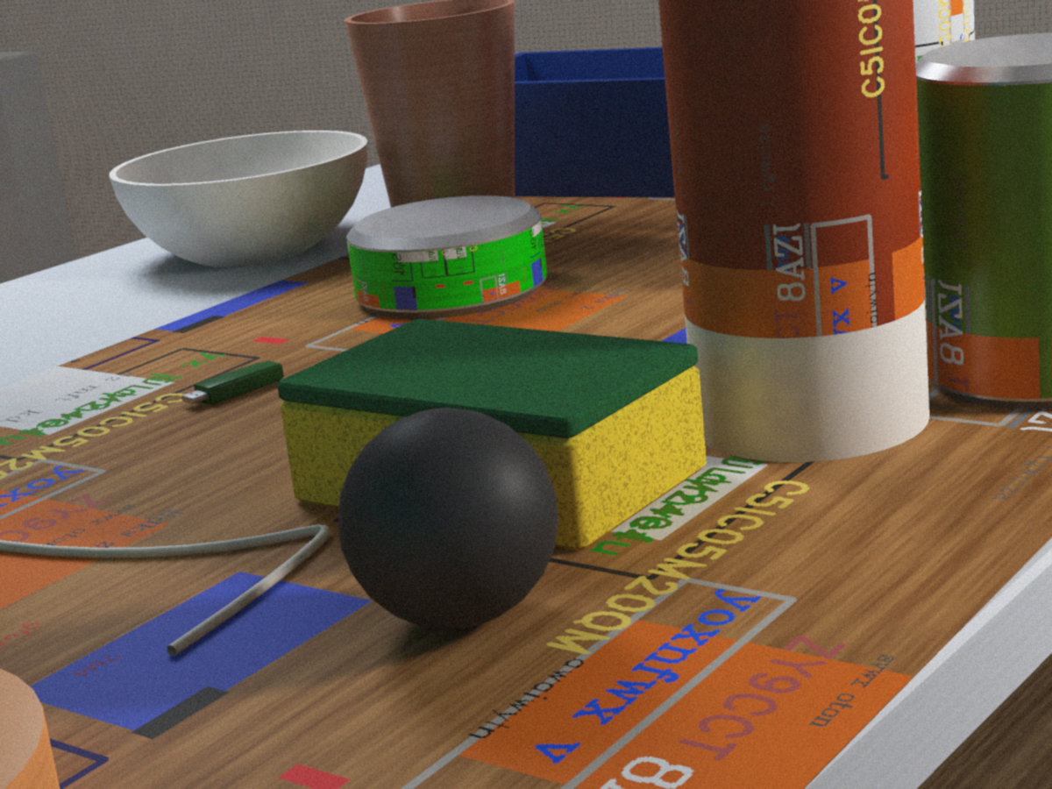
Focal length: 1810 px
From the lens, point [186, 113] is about 381.6 cm away.
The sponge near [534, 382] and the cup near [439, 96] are 34.1 cm apart.
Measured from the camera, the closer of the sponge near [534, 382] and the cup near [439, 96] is the sponge.
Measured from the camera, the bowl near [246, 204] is 85.1 cm away.
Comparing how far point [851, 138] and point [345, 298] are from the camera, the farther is point [345, 298].
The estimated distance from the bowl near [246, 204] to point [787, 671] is 48.9 cm.
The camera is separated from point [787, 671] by 42.9 cm.
